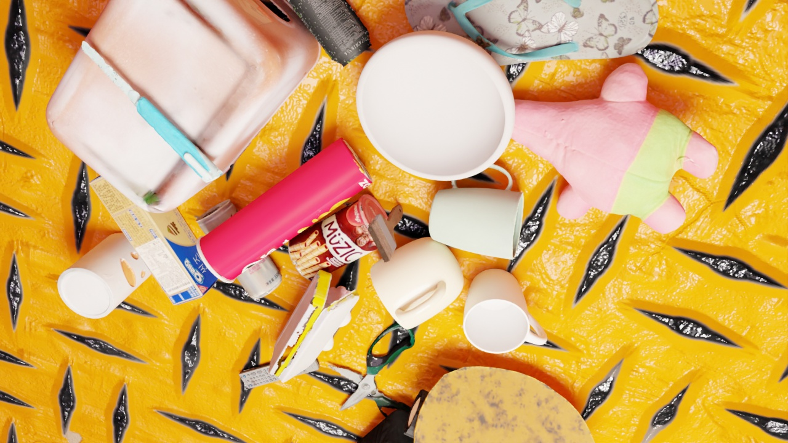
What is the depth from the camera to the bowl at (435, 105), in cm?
63.2
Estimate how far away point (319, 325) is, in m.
0.728
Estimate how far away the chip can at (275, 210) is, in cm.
69.9
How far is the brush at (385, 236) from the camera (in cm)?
67.5
